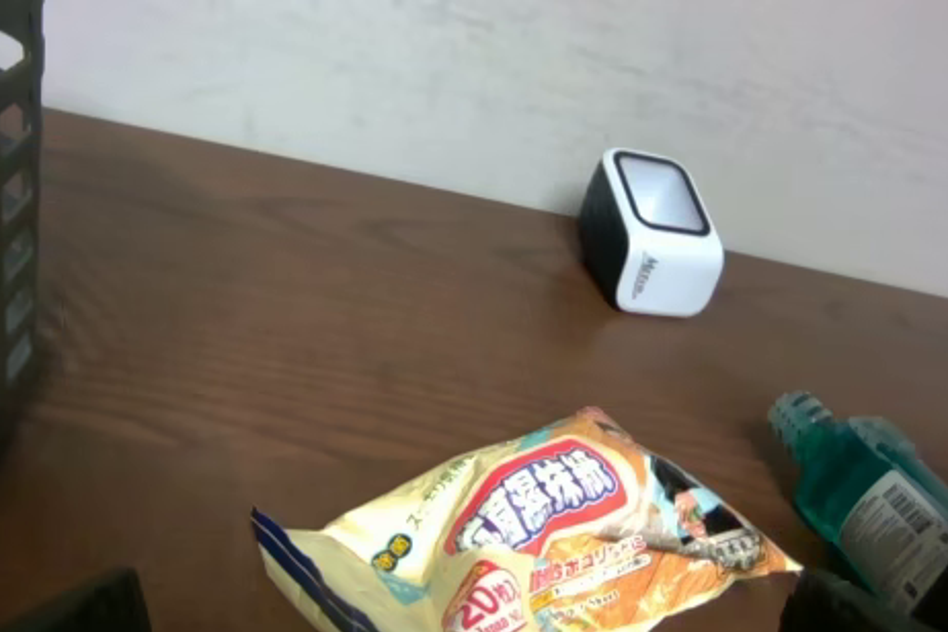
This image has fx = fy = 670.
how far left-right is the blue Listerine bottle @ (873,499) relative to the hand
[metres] 0.210 m right.
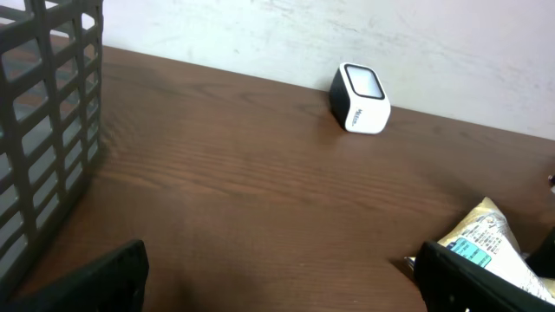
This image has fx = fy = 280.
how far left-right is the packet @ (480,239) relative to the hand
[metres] 0.223 m right.
